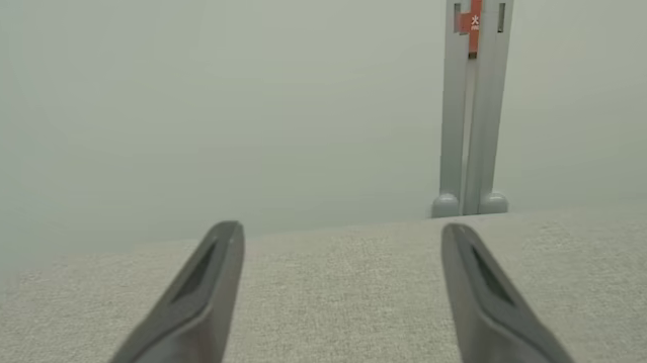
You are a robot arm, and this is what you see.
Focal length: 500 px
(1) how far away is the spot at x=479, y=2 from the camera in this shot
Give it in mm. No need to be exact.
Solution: Around 618 mm
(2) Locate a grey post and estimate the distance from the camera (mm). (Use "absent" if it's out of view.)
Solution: x=459, y=121, 684 mm
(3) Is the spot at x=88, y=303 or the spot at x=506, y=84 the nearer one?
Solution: The spot at x=88, y=303
